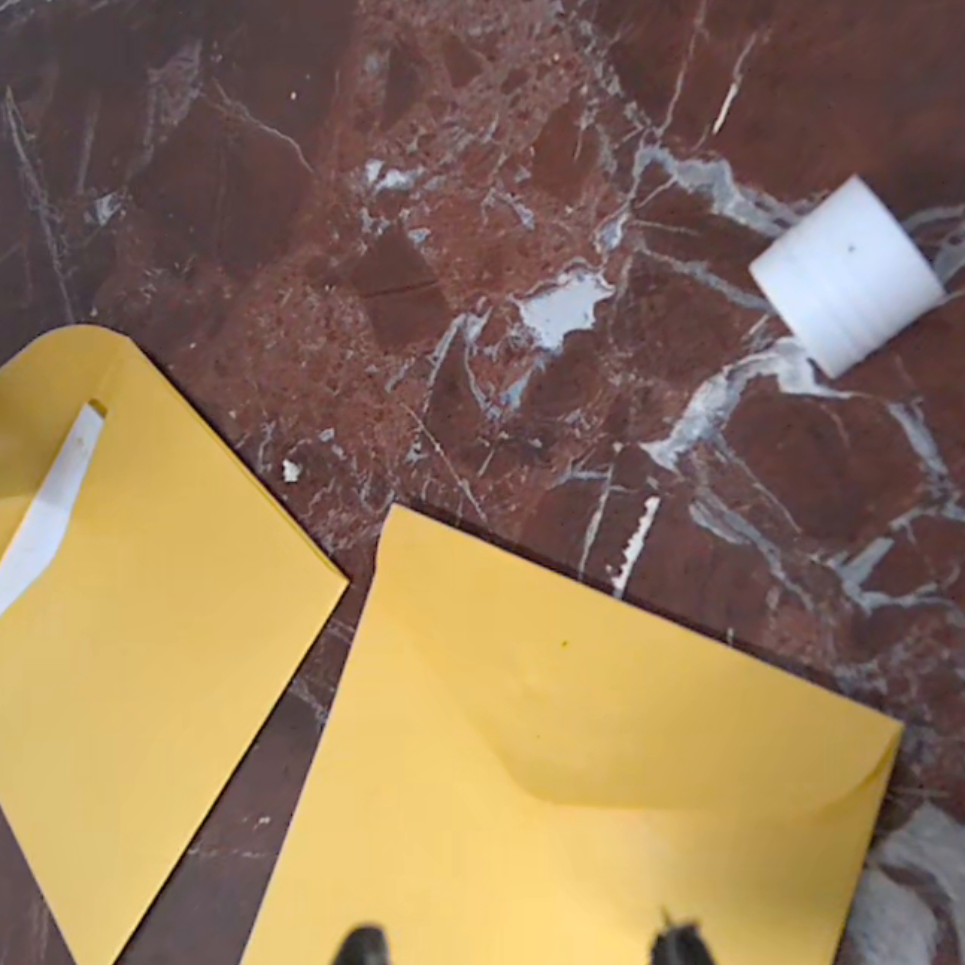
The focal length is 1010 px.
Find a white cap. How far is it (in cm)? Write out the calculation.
Pixel: (850, 281)
Edges: (802, 219), (889, 338)
Apparent size = sqrt((889 - 802)^2 + (338 - 219)^2) = 147 px
Physical size: about 2.3 cm
Distance from the camera = focal length * physical size / apparent size = 1010 * 2.3 / 147 = 15.8 cm
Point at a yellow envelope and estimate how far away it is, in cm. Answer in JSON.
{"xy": [571, 777], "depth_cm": 18.5}
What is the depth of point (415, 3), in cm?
26.2
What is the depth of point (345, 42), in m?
0.27
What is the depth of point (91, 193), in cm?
32.0
